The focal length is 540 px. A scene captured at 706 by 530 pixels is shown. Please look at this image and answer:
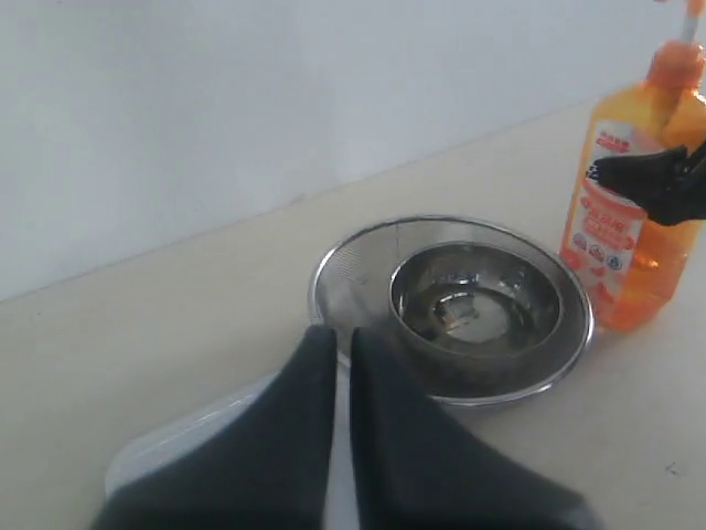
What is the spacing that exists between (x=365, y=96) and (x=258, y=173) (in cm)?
16.3

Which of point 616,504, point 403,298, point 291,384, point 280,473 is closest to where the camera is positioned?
point 280,473

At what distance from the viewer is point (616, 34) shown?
0.846 metres

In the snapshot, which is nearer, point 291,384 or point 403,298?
point 291,384

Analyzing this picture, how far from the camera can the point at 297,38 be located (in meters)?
0.581

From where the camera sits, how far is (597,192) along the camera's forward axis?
422 mm

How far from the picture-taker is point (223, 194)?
0.646 m

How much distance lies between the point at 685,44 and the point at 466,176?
402mm

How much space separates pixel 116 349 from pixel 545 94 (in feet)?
2.277

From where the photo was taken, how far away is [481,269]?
495 millimetres

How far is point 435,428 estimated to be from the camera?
7.6 centimetres

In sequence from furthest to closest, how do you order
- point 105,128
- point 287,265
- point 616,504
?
1. point 287,265
2. point 105,128
3. point 616,504

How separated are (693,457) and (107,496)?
422 mm

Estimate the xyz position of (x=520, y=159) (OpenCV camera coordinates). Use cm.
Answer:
(24.1, -11.5, 77.5)

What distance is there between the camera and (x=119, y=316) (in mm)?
554

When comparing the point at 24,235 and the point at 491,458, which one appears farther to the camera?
the point at 24,235

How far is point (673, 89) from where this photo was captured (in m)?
0.360

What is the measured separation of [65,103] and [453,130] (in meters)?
0.497

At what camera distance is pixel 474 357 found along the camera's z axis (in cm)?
38.8

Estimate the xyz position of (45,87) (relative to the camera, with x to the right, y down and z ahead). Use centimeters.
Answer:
(-27.2, -13.6, 48.9)

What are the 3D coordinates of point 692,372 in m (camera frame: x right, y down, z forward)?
(0.285, 0.111, 0.459)

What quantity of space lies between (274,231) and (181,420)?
0.278m

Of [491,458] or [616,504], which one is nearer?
[491,458]
